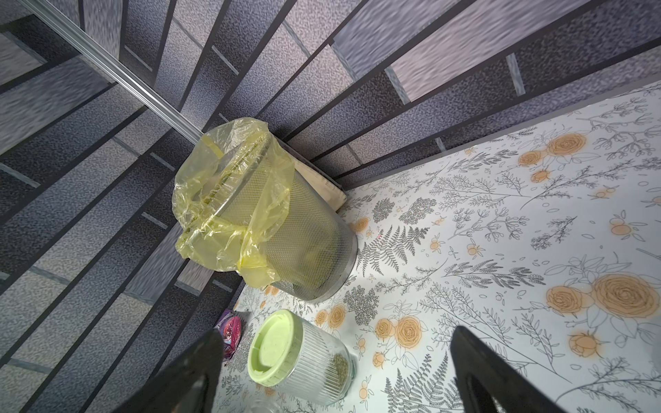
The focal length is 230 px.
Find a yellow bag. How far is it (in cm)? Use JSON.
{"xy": [221, 241], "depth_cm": 33.0}
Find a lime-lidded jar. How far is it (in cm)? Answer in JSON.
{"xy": [299, 362], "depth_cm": 27.5}
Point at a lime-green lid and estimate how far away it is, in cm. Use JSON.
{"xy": [279, 337], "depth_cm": 29.5}
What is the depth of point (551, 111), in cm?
39.9
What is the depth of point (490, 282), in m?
0.295
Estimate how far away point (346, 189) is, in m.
0.715
